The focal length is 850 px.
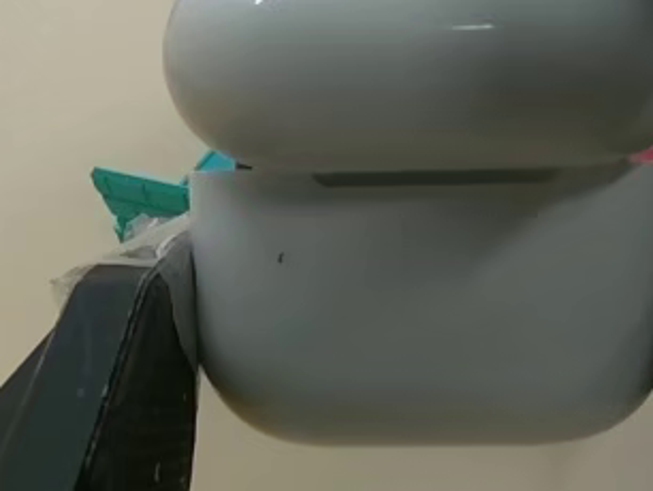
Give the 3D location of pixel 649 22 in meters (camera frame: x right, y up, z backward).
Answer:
(0.027, 0.019, -0.070)

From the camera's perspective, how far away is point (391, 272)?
3.29 inches

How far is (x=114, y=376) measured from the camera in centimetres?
6.6

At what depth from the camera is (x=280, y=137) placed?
7.7cm

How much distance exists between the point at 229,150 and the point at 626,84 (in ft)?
0.119

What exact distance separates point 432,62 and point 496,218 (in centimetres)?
1.8

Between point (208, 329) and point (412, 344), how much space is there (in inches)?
0.84

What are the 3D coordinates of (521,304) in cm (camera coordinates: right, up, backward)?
(1.9, -0.6, -8.2)

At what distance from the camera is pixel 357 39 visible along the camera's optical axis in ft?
0.236

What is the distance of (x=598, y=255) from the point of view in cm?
8.1

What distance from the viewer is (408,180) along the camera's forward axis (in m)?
0.082

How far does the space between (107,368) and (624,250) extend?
0.049 m

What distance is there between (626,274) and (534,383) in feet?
0.045

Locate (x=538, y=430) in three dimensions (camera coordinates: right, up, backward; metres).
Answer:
(0.021, -0.018, -0.084)

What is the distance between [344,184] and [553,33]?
0.082 feet

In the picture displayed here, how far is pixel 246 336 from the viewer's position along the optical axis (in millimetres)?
86

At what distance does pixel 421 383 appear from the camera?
0.276ft

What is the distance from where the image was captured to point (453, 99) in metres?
0.072
